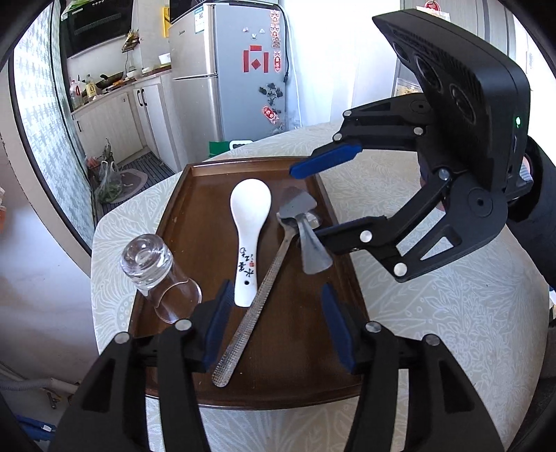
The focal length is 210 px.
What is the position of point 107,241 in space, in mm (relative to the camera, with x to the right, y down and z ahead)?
(-221, 15, 215)

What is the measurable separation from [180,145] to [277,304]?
120.0cm

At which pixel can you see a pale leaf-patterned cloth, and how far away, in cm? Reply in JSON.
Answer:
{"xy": [434, 313], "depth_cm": 15.1}

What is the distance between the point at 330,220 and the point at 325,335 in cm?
10.4

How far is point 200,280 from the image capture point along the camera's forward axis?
0.174 meters

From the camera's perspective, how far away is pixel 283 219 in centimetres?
19.3

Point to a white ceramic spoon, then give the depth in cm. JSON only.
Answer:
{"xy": [248, 222], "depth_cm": 20.3}

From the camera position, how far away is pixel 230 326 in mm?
145

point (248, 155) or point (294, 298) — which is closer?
point (294, 298)

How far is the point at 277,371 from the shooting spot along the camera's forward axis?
4.95 inches

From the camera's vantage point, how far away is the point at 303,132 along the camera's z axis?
1.370 ft

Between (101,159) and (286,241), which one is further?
(101,159)

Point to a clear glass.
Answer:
[152,267]

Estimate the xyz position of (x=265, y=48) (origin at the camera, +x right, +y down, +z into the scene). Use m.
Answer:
(-0.046, -0.751, 0.647)

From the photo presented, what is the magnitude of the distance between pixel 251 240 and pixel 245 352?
94mm

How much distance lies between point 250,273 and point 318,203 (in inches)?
4.36

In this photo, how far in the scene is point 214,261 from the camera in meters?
0.188

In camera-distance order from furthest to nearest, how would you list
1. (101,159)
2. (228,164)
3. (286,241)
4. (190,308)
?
(101,159), (228,164), (286,241), (190,308)

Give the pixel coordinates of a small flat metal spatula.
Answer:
(298,205)

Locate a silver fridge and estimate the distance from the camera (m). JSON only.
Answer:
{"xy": [236, 70], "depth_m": 0.642}

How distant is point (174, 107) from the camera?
0.898 metres

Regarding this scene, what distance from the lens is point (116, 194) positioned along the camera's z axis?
1.216 meters

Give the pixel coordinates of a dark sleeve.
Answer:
[542, 216]
